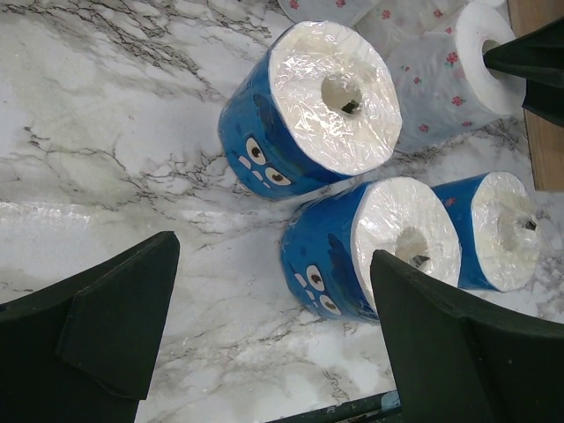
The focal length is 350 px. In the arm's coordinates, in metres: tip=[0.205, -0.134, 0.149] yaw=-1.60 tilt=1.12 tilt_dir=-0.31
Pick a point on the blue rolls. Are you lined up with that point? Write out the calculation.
Blue rolls: at (308, 97)
Where the gripper would land if it went straight down: (188, 267)
Error right in the image ≈ 0.045 m
Error up in the image ≈ 0.104 m
Image right, in the arm's axes = (cos(yaw), sin(yaw)) = (cos(-1.60), sin(-1.60)) = (-0.029, -1.000)
Image up, in the arm's axes = (-sin(yaw), cos(yaw)) = (1.000, -0.029)
Move = error right × image right + error up × image up = 0.045 × (-0.029, -1.000) + 0.104 × (1.000, -0.029) = (0.103, -0.048) m
Target = tip + move = (0.205, -0.134) + (0.103, -0.048) = (0.308, -0.182) m
Length of the move = √(0.103² + (-0.048)²) = 0.114 m
Lined up (within 0.02 m)? 0.114 ≥ 0.02, so no
